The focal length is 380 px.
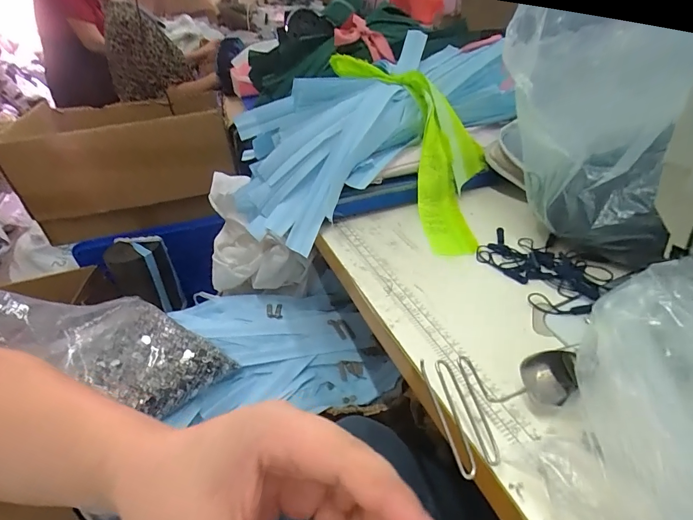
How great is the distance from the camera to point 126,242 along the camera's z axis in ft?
3.075

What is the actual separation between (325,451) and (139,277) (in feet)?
2.897

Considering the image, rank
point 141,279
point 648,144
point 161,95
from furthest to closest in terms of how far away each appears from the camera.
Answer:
point 161,95, point 141,279, point 648,144

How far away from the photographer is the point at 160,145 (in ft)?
3.314

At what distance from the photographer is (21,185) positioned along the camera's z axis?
918 mm

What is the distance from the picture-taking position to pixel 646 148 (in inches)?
13.09

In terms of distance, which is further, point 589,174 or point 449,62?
point 449,62

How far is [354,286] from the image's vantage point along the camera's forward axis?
0.414 m

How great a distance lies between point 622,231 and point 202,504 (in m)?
0.390

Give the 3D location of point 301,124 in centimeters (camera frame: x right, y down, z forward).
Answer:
(-5.9, -17.8, 50.2)

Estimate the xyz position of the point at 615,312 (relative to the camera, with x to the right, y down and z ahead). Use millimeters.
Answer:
(167, 33, 237)

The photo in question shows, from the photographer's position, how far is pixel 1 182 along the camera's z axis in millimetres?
2077

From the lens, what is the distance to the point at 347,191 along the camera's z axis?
0.494 meters

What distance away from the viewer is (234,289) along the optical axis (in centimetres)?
71.6

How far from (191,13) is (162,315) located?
206.7 centimetres

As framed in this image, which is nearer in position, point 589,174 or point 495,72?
point 589,174

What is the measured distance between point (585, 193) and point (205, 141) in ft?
2.921

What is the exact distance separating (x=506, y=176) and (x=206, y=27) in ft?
7.309

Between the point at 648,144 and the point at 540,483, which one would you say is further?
the point at 648,144

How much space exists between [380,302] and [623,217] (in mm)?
236

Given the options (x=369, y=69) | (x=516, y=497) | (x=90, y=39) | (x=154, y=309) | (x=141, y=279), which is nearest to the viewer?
(x=516, y=497)

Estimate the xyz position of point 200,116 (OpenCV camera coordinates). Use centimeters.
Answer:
(-36.8, -36.0, 96.0)

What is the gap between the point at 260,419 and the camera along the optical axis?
175mm
